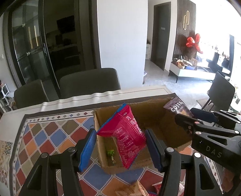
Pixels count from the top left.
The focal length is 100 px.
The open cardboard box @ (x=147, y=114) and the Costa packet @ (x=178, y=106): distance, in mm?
151 mm
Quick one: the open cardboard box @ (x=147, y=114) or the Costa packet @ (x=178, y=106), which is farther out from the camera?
The open cardboard box
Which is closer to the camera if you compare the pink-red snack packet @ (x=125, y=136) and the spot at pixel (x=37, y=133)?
The pink-red snack packet @ (x=125, y=136)
